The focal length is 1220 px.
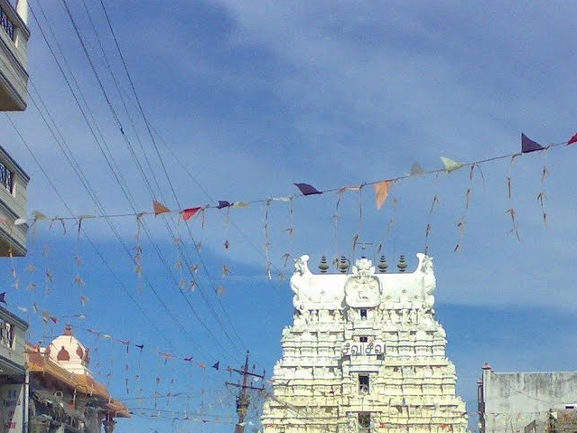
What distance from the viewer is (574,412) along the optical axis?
4506 cm

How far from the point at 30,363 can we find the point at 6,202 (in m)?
16.1

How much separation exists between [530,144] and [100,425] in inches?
1699

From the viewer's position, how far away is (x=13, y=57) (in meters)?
25.3

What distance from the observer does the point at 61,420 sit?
46.4m

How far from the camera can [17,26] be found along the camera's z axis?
25.8m

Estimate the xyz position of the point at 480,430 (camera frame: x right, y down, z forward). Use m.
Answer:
(9.34, 10.40, 58.95)

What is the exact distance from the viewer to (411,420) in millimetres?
74289

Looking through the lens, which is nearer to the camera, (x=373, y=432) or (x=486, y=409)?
(x=486, y=409)

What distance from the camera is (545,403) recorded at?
59484mm

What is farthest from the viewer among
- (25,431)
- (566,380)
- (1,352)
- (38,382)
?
(566,380)

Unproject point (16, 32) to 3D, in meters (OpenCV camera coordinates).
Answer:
(-5.64, -3.83, 25.82)

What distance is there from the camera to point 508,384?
59.8 metres

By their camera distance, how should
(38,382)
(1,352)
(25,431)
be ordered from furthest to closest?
(38,382), (25,431), (1,352)

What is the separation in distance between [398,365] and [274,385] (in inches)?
311

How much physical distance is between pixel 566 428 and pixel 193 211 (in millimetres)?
27274

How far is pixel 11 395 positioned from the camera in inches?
1209

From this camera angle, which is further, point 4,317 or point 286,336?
point 286,336

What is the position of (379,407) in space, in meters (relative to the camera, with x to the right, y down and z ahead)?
(5.57, 11.64, 74.40)

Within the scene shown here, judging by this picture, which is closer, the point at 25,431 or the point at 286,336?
the point at 25,431

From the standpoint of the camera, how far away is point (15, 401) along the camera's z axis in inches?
1205

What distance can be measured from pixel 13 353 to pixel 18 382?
5149 millimetres

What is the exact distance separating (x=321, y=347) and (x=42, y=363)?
118 ft
